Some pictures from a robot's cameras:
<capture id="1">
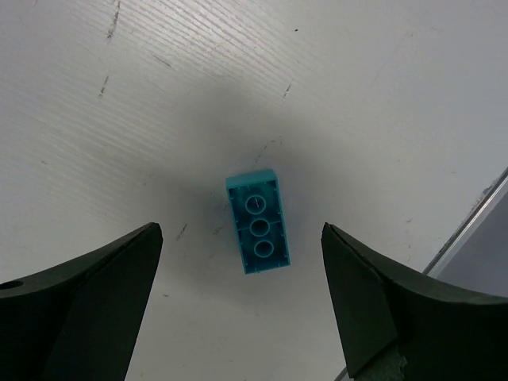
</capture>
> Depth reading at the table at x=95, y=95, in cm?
18.3
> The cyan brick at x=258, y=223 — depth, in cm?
20.6
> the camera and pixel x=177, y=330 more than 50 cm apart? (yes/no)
no
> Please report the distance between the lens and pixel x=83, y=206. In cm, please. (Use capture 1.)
20.6
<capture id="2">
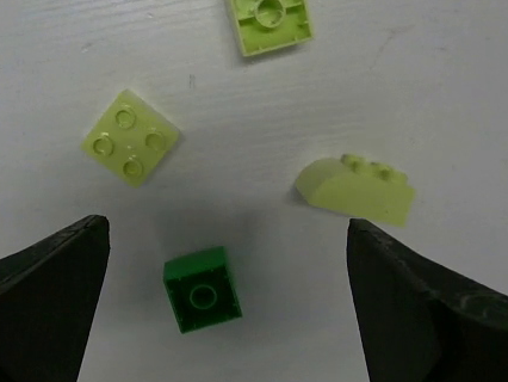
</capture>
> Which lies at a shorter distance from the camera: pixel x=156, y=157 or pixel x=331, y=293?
pixel x=156, y=157
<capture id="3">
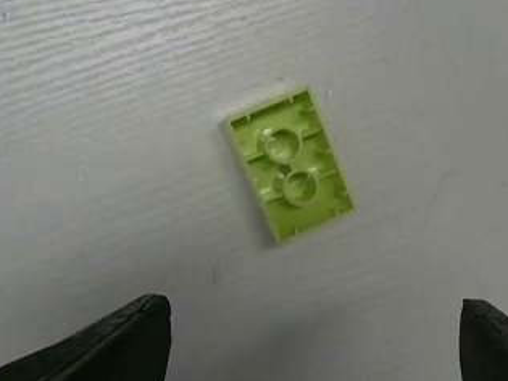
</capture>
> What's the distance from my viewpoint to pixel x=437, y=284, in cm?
25.8
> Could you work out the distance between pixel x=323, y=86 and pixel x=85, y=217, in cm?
10.0
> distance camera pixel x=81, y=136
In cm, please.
23.4
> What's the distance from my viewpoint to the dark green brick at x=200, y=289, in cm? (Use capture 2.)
23.3
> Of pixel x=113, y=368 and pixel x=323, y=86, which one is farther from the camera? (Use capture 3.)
pixel x=323, y=86
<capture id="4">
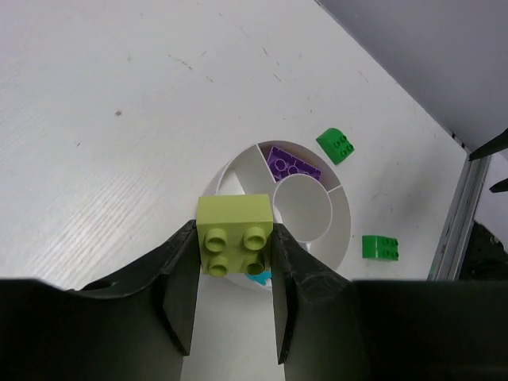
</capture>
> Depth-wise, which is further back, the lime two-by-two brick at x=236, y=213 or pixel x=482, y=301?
lime two-by-two brick at x=236, y=213
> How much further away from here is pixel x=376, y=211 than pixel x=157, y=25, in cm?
6.9
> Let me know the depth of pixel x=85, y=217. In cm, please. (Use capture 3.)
23.6
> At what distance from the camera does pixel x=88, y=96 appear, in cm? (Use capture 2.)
21.5
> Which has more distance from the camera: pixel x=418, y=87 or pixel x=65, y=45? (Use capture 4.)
pixel x=418, y=87
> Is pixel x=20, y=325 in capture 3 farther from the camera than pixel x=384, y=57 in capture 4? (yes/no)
no
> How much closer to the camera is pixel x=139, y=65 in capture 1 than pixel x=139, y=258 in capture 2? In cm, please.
6.2
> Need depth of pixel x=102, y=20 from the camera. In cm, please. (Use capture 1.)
17.0
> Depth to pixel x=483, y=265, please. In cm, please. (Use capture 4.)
50.1
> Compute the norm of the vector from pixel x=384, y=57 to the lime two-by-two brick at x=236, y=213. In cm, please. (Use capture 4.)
59.7
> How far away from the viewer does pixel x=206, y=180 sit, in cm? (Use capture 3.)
24.1
